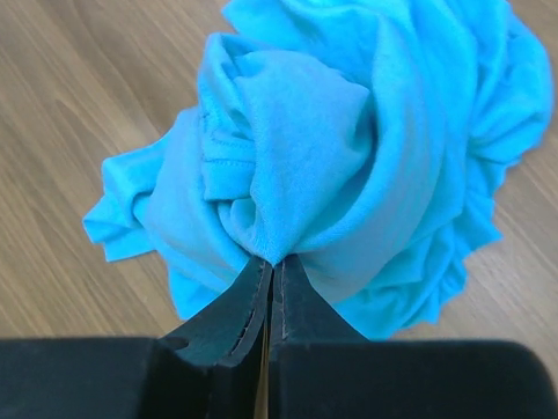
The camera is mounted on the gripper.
Which one's further back, the surface at 514,185 or the surface at 60,248? The surface at 60,248.
Do you think the surface at 175,76 or the surface at 491,306 is closer to the camera? The surface at 491,306.
What distance is the surface at 333,89 from the camera at (inches)? 6.6 in.
which one closer to camera, the surface at 357,251 or the surface at 155,2? The surface at 357,251.
